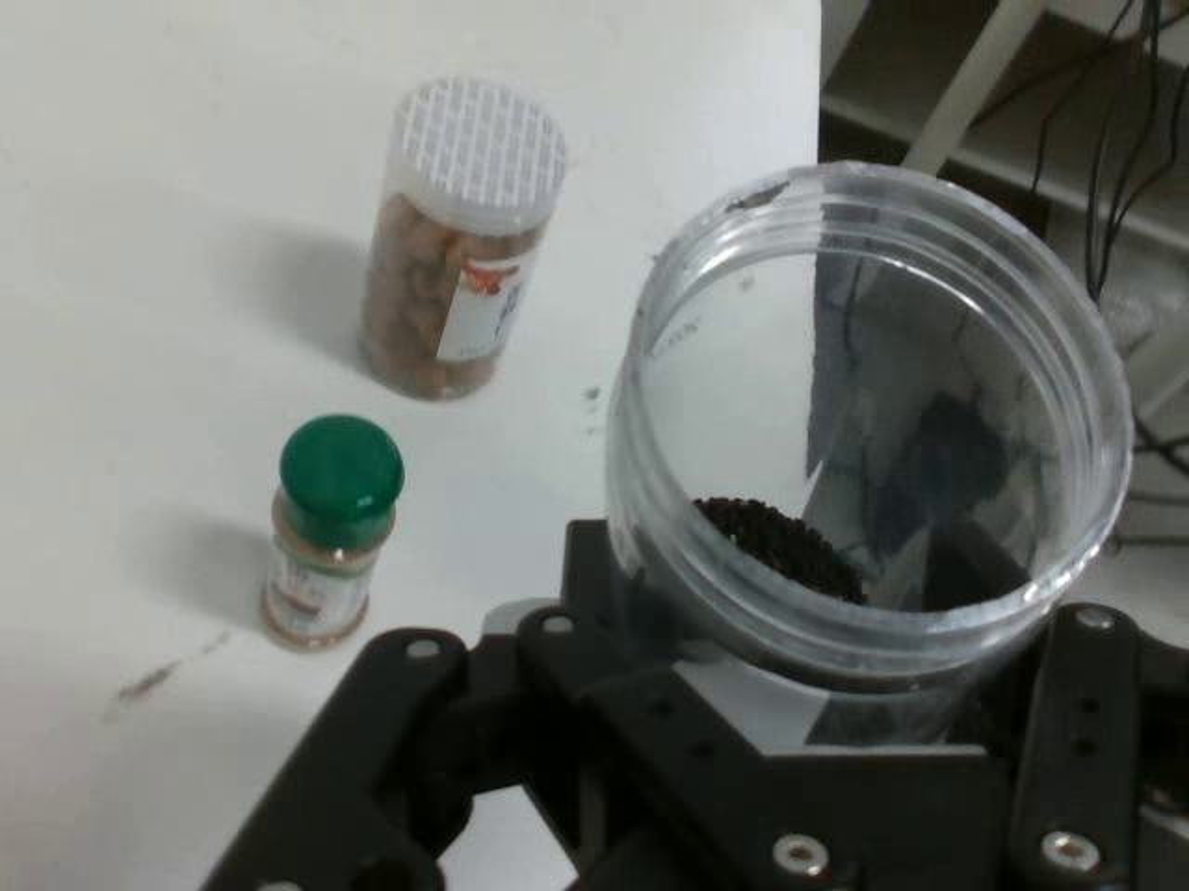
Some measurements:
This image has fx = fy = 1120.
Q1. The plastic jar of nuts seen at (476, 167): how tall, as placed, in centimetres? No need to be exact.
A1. roughly 12 centimetres

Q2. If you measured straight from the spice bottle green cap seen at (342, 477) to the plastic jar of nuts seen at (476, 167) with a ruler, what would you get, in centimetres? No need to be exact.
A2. roughly 13 centimetres

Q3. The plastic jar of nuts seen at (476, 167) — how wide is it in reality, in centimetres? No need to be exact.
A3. roughly 6 centimetres

